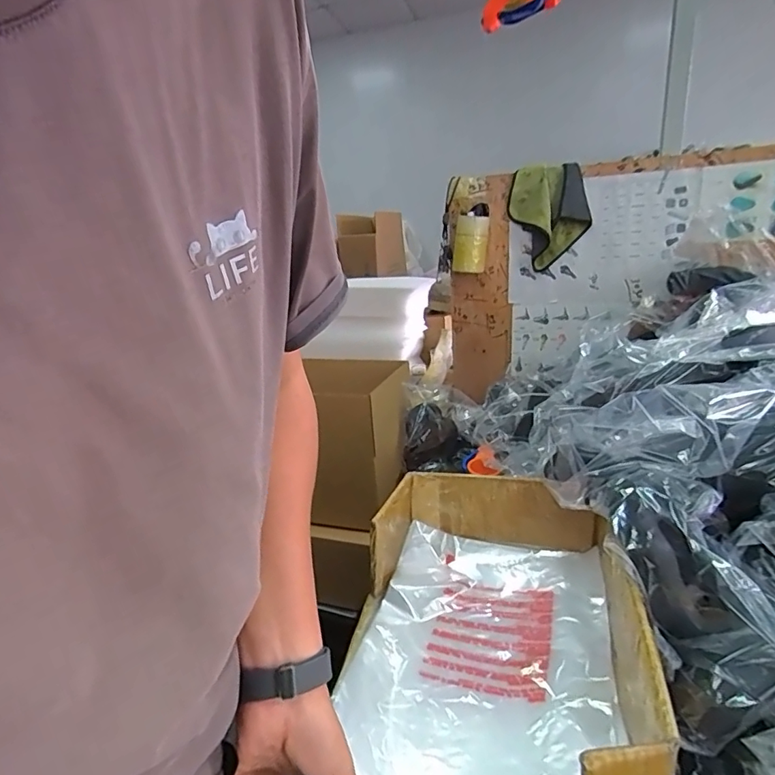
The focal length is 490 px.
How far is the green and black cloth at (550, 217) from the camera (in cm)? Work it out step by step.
Endpoints: (542, 166), (542, 272)
Real span ≈ 25.9 cm
Apparent span = 272 − 166 = 106 px
Depth = focal length × real span / apparent span = 490 × 25.9 / 106 = 119.7 cm
